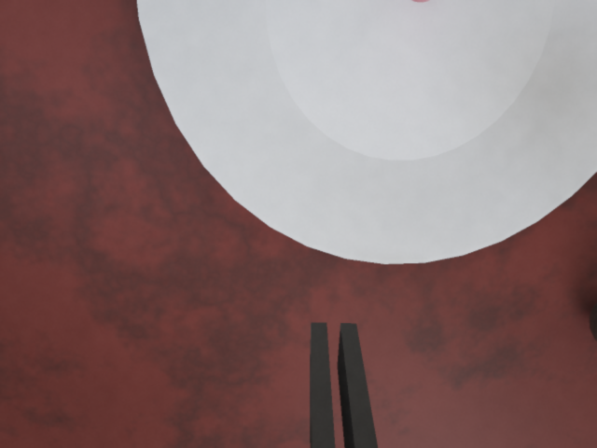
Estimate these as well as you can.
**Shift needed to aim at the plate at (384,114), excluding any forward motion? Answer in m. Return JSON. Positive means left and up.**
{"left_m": -0.030, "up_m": 0.060}

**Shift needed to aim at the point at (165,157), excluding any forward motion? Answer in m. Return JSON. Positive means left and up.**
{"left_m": 0.081, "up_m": 0.040}

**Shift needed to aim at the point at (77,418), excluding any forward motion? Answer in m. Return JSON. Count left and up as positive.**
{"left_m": 0.150, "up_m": -0.117}

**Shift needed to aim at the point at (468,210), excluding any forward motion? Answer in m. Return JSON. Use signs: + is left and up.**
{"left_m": -0.077, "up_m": 0.013}

